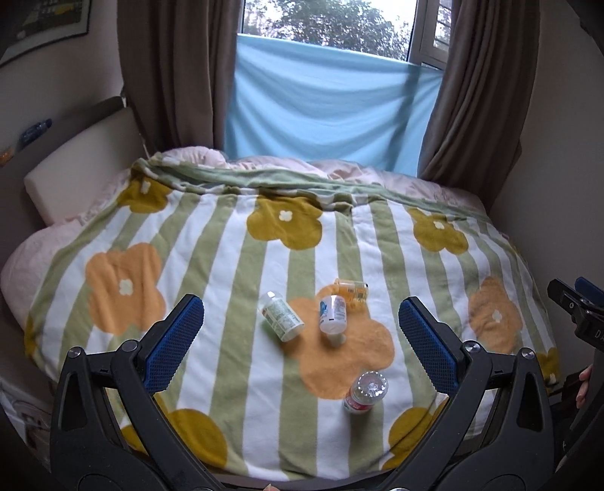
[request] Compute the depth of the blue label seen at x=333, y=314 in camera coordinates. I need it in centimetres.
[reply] The blue label seen at x=333, y=314 sits about 48.3 cm away.
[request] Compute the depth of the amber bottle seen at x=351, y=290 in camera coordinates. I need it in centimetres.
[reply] The amber bottle seen at x=351, y=290 sits about 54.0 cm away.
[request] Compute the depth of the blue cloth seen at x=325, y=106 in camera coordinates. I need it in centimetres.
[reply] The blue cloth seen at x=325, y=106 sits about 104.5 cm away.
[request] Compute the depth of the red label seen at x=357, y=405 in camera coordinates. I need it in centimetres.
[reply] The red label seen at x=357, y=405 sits about 32.5 cm away.
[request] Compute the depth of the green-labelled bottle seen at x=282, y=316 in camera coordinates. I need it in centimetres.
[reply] The green-labelled bottle seen at x=282, y=316 sits about 46.4 cm away.
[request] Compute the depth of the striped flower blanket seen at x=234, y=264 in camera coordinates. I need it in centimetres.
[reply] The striped flower blanket seen at x=234, y=264 sits about 61.0 cm away.
